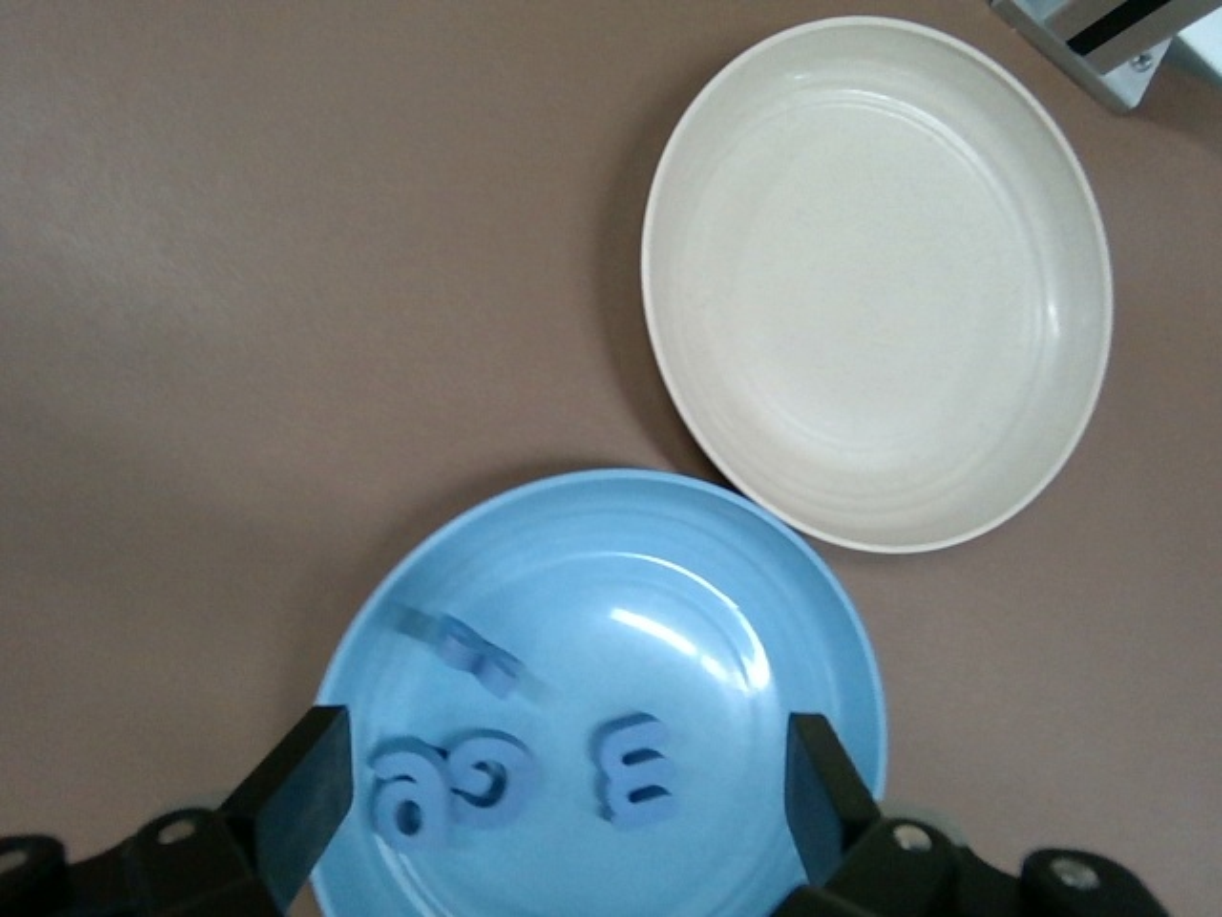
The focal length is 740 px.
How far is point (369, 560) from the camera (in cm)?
25.0
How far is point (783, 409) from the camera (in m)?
0.28
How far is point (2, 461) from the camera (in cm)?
22.3
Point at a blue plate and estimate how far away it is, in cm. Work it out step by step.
Position in the image: (621, 631)
Edges: (321, 693), (881, 693)
Size in the image = 881 - 321 = 560 px
Physical size: about 18.9 cm
Distance = focal length * physical size / size in the image = 740 * 18.9 / 560 = 25.0 cm
